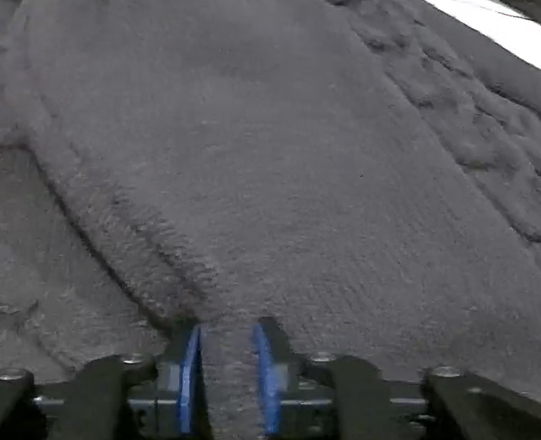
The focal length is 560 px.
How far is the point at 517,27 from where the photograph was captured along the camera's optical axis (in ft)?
0.982

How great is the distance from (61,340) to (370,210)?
94 millimetres

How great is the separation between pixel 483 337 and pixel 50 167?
13.9cm

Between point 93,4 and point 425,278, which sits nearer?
point 425,278

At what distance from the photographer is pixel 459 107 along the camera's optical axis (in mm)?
228

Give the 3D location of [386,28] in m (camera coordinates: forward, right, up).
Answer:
(0.243, 0.054, 0.087)

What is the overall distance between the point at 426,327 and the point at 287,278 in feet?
0.131

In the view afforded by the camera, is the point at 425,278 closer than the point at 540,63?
Yes

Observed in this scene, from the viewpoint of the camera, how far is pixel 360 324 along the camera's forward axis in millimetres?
144

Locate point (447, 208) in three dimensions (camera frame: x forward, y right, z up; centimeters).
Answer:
(16.9, 5.5, 0.3)

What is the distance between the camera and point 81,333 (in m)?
0.142

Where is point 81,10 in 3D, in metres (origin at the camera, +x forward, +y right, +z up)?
(0.205, -0.075, 0.085)

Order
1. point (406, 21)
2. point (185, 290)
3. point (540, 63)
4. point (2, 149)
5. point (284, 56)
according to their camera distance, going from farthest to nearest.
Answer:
point (540, 63)
point (406, 21)
point (284, 56)
point (2, 149)
point (185, 290)

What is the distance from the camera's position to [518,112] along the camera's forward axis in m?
0.236

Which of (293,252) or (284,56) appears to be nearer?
(293,252)

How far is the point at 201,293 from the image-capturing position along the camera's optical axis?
5.79 inches

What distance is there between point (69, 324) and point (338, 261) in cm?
7.5

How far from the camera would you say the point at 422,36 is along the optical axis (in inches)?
9.61

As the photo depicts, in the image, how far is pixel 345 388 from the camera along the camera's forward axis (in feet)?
0.284

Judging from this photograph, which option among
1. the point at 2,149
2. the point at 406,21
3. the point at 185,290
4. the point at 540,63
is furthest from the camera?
the point at 540,63

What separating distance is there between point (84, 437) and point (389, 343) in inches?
3.70

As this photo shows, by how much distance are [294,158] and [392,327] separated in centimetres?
6.0

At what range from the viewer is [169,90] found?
185 millimetres
